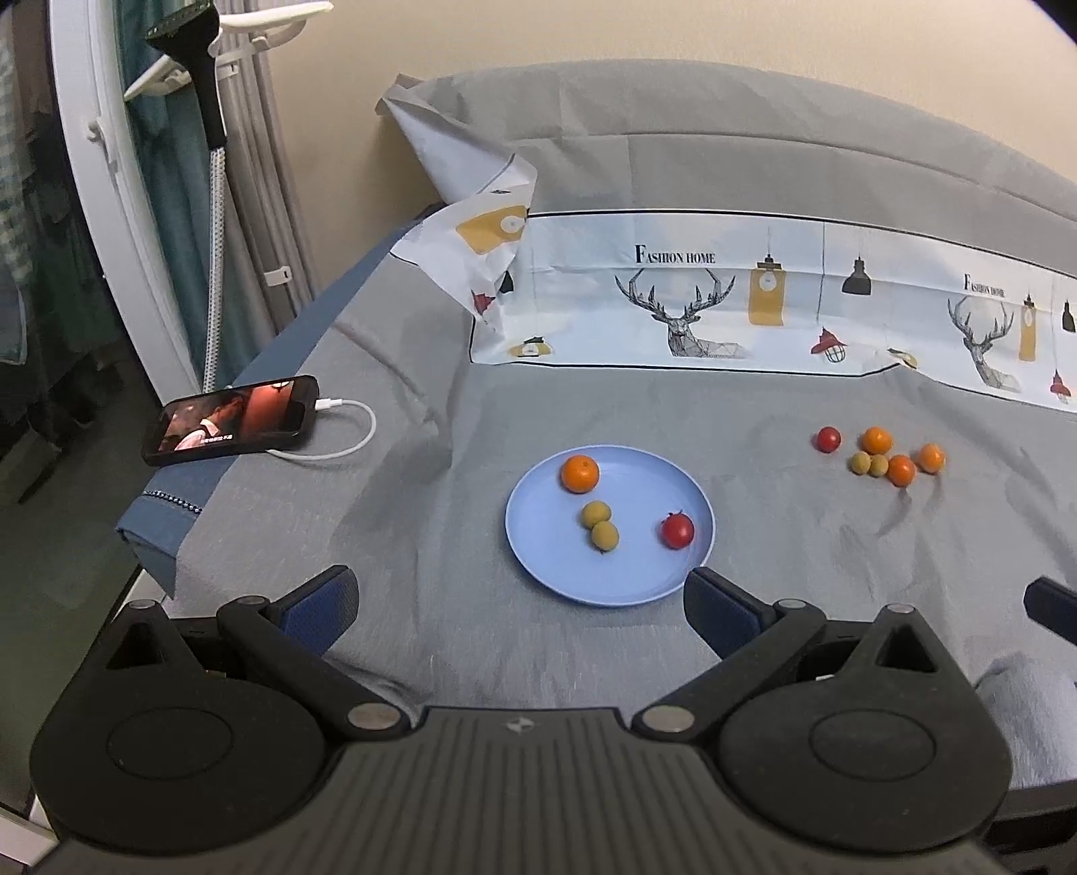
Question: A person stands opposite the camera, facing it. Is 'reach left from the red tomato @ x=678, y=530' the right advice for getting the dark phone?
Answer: no

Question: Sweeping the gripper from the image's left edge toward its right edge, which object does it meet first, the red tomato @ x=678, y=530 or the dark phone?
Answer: the dark phone

